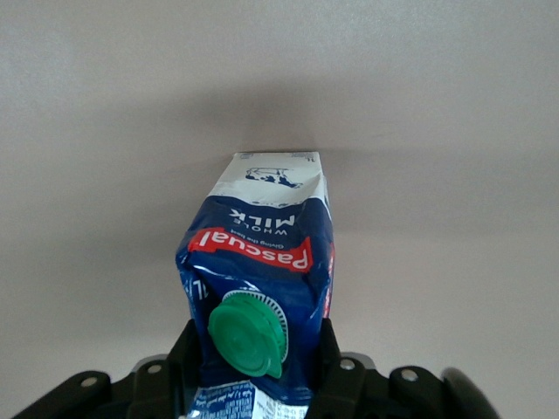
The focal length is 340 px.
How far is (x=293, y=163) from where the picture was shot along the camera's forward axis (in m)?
0.266

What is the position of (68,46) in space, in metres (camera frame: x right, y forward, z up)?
(-0.173, 0.271, 0.133)

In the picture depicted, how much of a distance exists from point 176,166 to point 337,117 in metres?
0.148

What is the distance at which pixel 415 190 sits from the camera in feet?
0.980

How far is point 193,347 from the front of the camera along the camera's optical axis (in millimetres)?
135

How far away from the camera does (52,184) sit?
32.5cm

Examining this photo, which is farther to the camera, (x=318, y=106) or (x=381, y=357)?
(x=381, y=357)

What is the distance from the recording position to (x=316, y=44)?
25.6 cm

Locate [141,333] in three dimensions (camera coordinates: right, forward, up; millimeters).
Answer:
(-166, 399, -146)

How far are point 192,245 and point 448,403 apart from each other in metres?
0.105

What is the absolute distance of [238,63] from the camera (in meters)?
0.266

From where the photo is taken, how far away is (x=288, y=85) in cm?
27.0

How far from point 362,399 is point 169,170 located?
0.262 meters

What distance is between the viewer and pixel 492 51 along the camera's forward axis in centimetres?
24.9

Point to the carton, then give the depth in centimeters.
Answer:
(263, 253), 15.0 centimeters

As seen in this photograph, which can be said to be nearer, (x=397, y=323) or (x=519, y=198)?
(x=519, y=198)

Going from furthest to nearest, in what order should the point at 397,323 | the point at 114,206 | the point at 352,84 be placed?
the point at 397,323
the point at 114,206
the point at 352,84

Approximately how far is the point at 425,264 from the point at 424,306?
0.053 m
